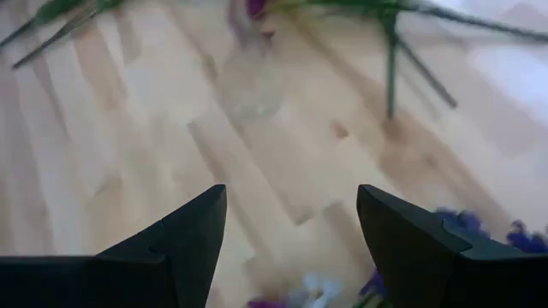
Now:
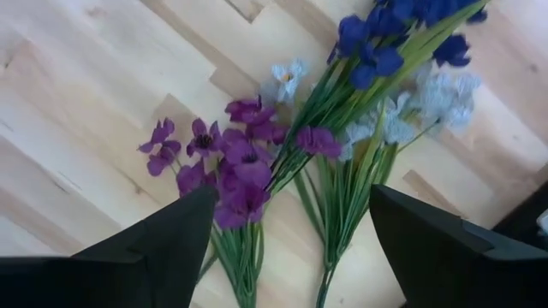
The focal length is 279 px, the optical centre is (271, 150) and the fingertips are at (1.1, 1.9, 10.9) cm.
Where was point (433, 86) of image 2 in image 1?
out of view
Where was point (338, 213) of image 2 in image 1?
out of view
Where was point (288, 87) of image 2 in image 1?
[315, 306]
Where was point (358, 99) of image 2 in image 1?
out of view
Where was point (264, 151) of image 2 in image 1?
out of view
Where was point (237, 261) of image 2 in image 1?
out of view
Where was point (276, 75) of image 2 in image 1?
[306, 285]
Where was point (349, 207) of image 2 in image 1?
out of view
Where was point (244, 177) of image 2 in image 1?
out of view
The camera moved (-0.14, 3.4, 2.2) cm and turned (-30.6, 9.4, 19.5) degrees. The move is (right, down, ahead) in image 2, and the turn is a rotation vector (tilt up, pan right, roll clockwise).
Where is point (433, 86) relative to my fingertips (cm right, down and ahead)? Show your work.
In image 1: out of view, so can't triangulate
Depth ≈ 21.2 cm
Right of the camera ≈ 12.5 cm
Down from the camera ≈ -4.9 cm
Offset = (right, down, depth) − fingertips = (12.5, -4.9, 21.2) − (1.1, 1.9, 10.9) = (11.4, -6.8, 10.3) cm
If I closed now, would that point be between the fingertips? no
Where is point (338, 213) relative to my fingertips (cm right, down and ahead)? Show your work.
In image 1: out of view, so can't triangulate
Depth ≈ 24.2 cm
Right of the camera = (x − centre x) × depth / focal length = (338 − 271) × 24.2 / 279 = 5.8 cm
Down from the camera = (y − centre y) × depth / focal length = (213 − 150) × 24.2 / 279 = 5.5 cm
Offset = (right, down, depth) − fingertips = (5.8, 5.5, 24.2) − (1.1, 1.9, 10.9) = (4.7, 3.6, 13.3) cm
If I closed now, would that point be between the fingertips? no
